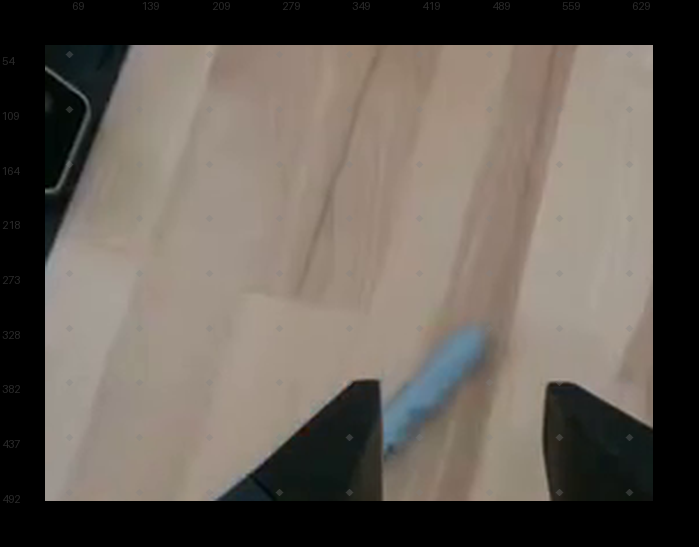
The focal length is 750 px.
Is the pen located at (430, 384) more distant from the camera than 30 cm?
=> no
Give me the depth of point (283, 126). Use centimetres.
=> 27.9 cm
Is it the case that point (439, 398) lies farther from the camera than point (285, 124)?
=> no
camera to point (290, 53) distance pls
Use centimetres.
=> 28.9 cm
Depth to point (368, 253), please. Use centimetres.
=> 25.1 cm
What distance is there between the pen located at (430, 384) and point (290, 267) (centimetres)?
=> 7.0 cm
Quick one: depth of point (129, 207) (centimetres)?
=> 29.3 cm
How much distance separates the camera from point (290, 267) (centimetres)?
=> 26.0 cm
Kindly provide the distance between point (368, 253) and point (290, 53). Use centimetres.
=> 9.2 cm
